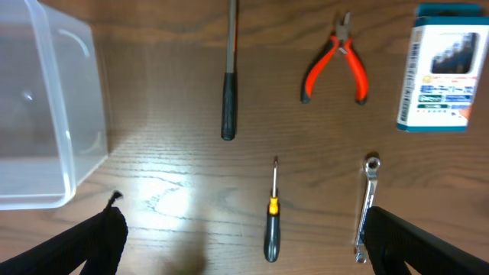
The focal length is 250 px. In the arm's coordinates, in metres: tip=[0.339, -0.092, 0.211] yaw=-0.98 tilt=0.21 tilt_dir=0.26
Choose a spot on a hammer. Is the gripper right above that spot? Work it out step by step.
Hammer: at (228, 100)
Where the gripper would land: (230, 125)
Offset right in the image: about -0.003 m
Offset up in the image: about 0.030 m
Image right, in the arm's axes = (cos(yaw), sin(yaw)) = (cos(-0.98), sin(-0.98)) = (0.557, -0.830)
Image up, in the arm's axes = (-sin(yaw), cos(yaw)) = (0.830, 0.557)
Move = offset right * image right + offset up * image up = -0.003 * (0.557, -0.830) + 0.030 * (0.830, 0.557) = (0.023, 0.019) m
Goal = tip + move = (0.339, -0.092) + (0.023, 0.019) = (0.362, -0.073) m
Length of the move = sqrt(0.023^2 + 0.019^2) = 0.030 m
Lined up (within 0.02 m)? 0.030 >= 0.02, so no
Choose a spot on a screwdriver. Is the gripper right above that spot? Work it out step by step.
Screwdriver: at (273, 222)
Where the gripper would land: (230, 125)
Offset right in the image: about 0.057 m
Offset up in the image: about -0.134 m
Image right, in the arm's axes = (cos(yaw), sin(yaw)) = (cos(-0.98), sin(-0.98)) = (0.557, -0.830)
Image up, in the arm's axes = (-sin(yaw), cos(yaw)) = (0.830, 0.557)
Move = offset right * image right + offset up * image up = 0.057 * (0.557, -0.830) + (-0.134) * (0.830, 0.557) = (-0.079, -0.122) m
Goal = tip + move = (0.339, -0.092) + (-0.079, -0.122) = (0.260, -0.214) m
Length of the move = sqrt((-0.079)^2 + (-0.122)^2) = 0.145 m
Lined up (within 0.02 m)? 0.145 >= 0.02, so no
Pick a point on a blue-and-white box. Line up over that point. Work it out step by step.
Blue-and-white box: at (442, 69)
Where the gripper would land: (230, 125)
Offset right in the image: about 0.245 m
Offset up in the image: about 0.068 m
Image right, in the arm's axes = (cos(yaw), sin(yaw)) = (cos(-0.98), sin(-0.98)) = (0.557, -0.830)
Image up, in the arm's axes = (-sin(yaw), cos(yaw)) = (0.830, 0.557)
Move = offset right * image right + offset up * image up = 0.245 * (0.557, -0.830) + 0.068 * (0.830, 0.557) = (0.193, -0.165) m
Goal = tip + move = (0.339, -0.092) + (0.193, -0.165) = (0.532, -0.257) m
Length of the move = sqrt(0.193^2 + (-0.165)^2) = 0.254 m
Lined up already (within 0.02 m)? 0.254 >= 0.02, so no
